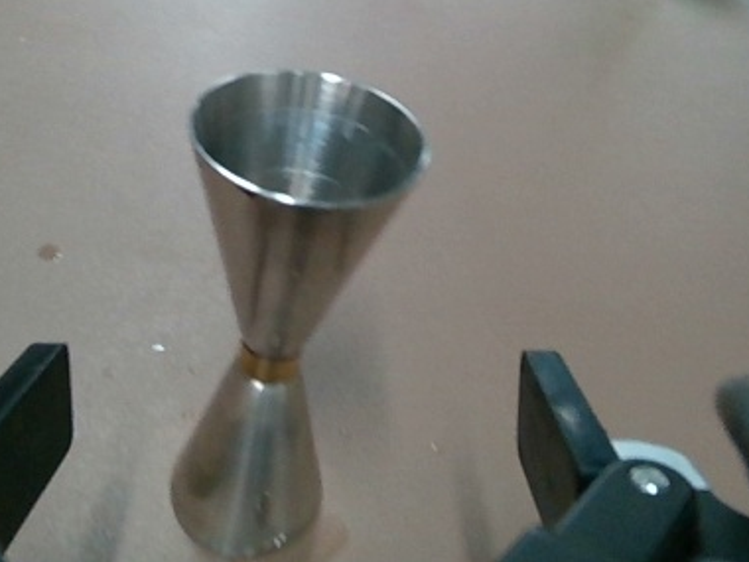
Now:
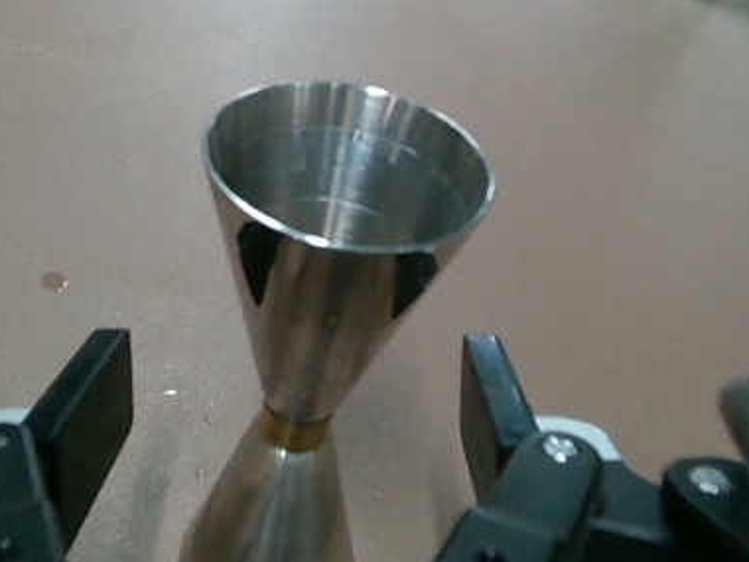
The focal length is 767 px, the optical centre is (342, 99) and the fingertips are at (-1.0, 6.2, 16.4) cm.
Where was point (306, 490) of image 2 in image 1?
[279, 416]
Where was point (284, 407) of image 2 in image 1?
[259, 344]
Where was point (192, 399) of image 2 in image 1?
[177, 353]
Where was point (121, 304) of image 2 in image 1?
[111, 272]
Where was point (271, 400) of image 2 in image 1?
[248, 339]
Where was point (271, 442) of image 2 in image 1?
[248, 376]
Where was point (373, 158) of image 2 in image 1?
[331, 135]
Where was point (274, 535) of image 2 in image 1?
[252, 455]
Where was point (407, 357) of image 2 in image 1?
[369, 312]
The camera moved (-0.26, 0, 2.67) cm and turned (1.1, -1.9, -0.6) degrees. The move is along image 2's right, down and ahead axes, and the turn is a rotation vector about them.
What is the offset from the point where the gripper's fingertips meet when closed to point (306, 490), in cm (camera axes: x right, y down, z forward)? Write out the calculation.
Match in image 1: (279, 416)
Lens distortion: small
Corrected for the turn = (279, 416) rotated by (-1.1, 1.9, 0.6) degrees = (301, 432)
Disparity in y = 432 − 490 = -58 px
Pixels from centre = 432 − 99 = 333 px
Depth = (focal length × move down − pixels from centre × move ahead) / disparity = (767 × 0 − 333 × 2.67) / (-58) = (0 − 889.11) / (-58) = -889.11 / (-58) = 15.3 cm
Right of the camera = (x − centre x) × depth / focal length = (306 − 342) × 15.3 / 767 = -0.7 cm
Down from the camera = (y − centre y) × depth / focal length = (490 − 99) × 15.3 / 767 = 7.8 cm
Offset = (right, down, depth) − fingertips = (-0.7, 7.8, 15.3) − (-1.0, 6.2, 16.4) = (0.3, 1.6, -1.1) cm
Is that point where the fingertips would close? maybe
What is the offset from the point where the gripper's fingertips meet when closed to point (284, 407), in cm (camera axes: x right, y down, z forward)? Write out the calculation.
Match in image 1: (259, 344)
Lens distortion: small
Corrected for the turn = (259, 344) rotated by (-1.1, 1.9, 0.6) degrees = (282, 359)
Disparity in y = 359 − 407 = -48 px
Pixels from centre = 359 − 99 = 260 px
Depth = (focal length × move down − pixels from centre × move ahead) / disparity = (767 × 0 − 260 × 2.67) / (-48) = (0 − 694.2) / (-48) = -694.2 / (-48) = 14.5 cm
Right of the camera = (x − centre x) × depth / focal length = (284 − 342) × 14.5 / 767 = -1.1 cm
Down from the camera = (y − centre y) × depth / focal length = (407 − 99) × 14.5 / 767 = 5.8 cm
Offset = (right, down, depth) − fingertips = (-1.1, 5.8, 14.5) − (-1.0, 6.2, 16.4) = (-0.1, -0.4, -1.9) cm
Is that point where the fingertips would close? yes
